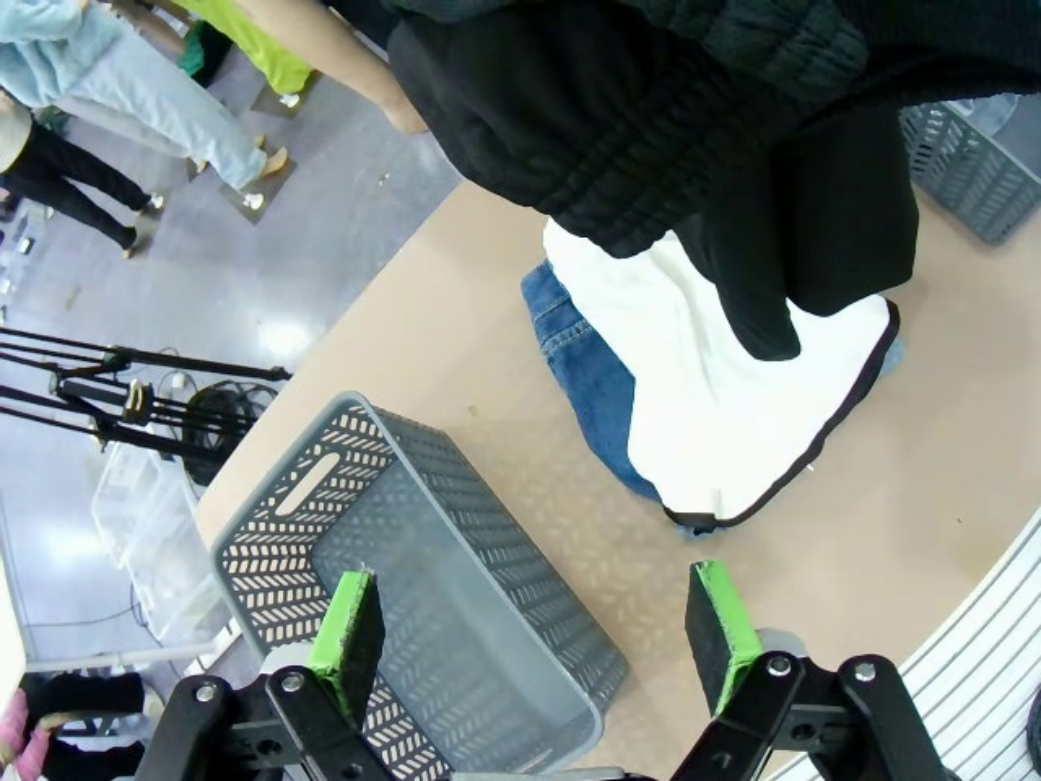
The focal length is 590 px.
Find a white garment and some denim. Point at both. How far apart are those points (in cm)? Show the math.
White garment: pixel (724, 422), depth ≈ 36.9 cm
Denim: pixel (597, 386), depth ≈ 45.0 cm
Gap in the image plane ≈ 7.8 cm
Depth gap = 45.0 - 36.9 = 8.1 cm
Straight-line distance = √(gap in the image plane² + depth gap²) = √(7.8² + 8.1²) = 11.2 cm
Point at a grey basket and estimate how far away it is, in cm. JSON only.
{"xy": [500, 674], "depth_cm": 46.8}
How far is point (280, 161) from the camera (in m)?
1.96
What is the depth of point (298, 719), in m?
0.08
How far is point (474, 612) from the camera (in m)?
0.49
